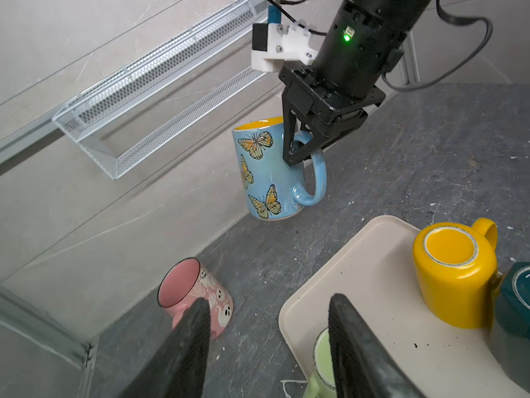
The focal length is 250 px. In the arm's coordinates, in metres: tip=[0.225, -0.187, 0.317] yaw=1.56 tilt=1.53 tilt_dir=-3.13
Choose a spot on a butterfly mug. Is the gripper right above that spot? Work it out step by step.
Butterfly mug: at (260, 173)
Spot straight below the gripper: below the picture
Offset right in the picture ~ -0.033 m
Offset up in the picture ~ 0.204 m
Picture right, in the arm's axes = (cos(yaw), sin(yaw)) = (cos(1.56), sin(1.56)) = (0.011, 1.000)
Picture up, in the arm's axes = (-sin(yaw), cos(yaw)) = (-1.000, 0.011)
Move = offset right * picture right + offset up * picture up = -0.033 * (0.011, 1.000) + 0.204 * (-1.000, 0.011) = (-0.204, -0.031) m
New position = tip + move = (0.225, -0.187) + (-0.204, -0.031) = (0.021, -0.218) m
Length of the move = sqrt((-0.204)**2 + (-0.031)**2) = 0.206 m
Lined up (within 0.02 m)? 0.206 >= 0.02, so no
